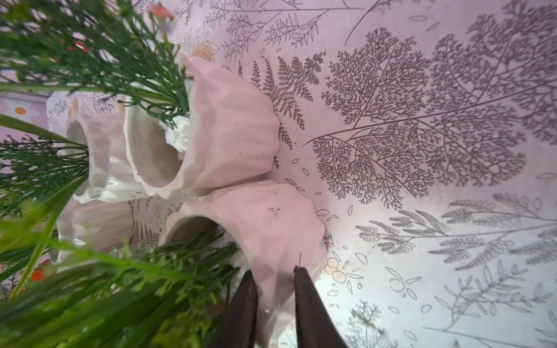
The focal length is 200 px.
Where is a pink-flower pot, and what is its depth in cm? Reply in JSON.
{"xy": [233, 135], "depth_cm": 12.2}
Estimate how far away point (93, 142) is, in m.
0.177
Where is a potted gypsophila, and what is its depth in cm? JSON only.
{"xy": [72, 46], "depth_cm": 8.0}
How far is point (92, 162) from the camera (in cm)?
17.6
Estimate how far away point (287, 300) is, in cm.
9.2
